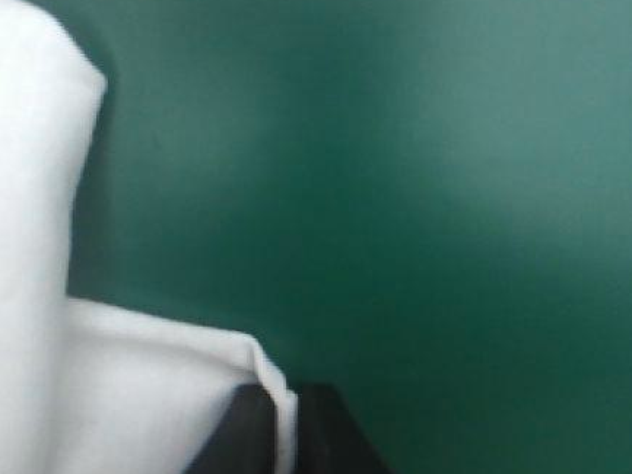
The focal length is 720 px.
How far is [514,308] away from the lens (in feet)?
0.372

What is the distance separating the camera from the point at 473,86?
0.339 ft

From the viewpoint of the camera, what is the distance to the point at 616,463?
12.0 cm

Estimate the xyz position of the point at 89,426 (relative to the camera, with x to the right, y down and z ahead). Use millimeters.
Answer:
(-37, 31, 116)

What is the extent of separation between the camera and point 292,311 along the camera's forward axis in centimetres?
11.5

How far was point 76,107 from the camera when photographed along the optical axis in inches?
4.12

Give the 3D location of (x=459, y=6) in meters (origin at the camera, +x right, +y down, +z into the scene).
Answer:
(0.019, -0.031, 0.100)

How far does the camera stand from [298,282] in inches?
4.48

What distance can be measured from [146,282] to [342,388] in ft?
0.119

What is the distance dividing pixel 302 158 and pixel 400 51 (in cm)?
2.0

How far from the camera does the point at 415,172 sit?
4.24 inches

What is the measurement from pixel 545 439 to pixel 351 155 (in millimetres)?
57

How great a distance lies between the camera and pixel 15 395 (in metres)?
0.111

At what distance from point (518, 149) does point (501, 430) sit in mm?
46

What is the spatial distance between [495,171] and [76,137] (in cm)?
6.2

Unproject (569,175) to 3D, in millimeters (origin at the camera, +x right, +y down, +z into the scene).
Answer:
(36, -9, 107)

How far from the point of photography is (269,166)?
0.355 feet

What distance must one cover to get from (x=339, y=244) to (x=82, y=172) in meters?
0.041
